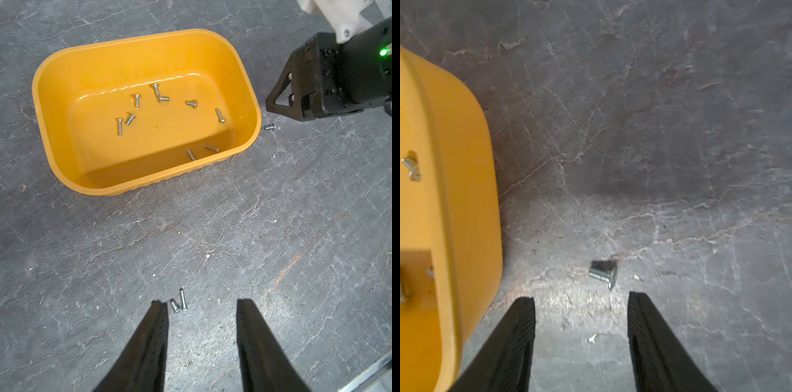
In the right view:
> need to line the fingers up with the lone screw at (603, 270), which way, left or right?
right
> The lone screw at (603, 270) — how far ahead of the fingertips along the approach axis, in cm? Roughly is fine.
4 centimetres
